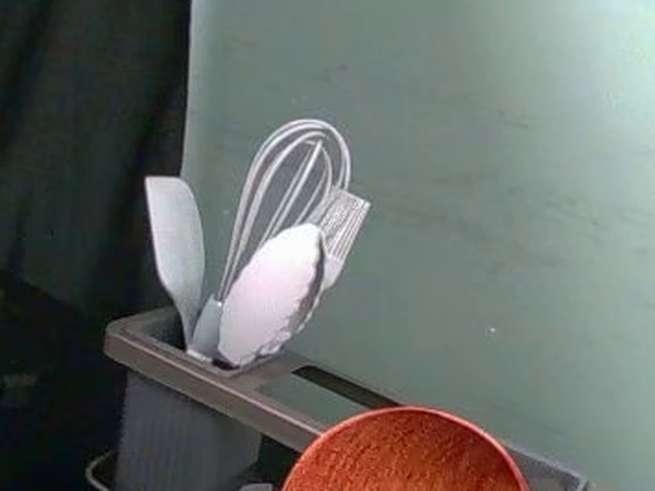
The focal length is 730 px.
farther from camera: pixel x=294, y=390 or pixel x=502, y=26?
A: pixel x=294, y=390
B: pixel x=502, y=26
B
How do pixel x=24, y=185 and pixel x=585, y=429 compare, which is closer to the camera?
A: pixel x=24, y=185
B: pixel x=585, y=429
B
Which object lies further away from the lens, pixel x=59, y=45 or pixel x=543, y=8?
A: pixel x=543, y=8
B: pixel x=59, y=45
B
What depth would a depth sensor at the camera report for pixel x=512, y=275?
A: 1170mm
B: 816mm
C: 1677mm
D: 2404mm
B
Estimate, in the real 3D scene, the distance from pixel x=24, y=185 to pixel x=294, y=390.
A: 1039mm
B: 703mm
B
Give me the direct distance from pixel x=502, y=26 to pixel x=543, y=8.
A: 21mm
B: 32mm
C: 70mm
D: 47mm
D
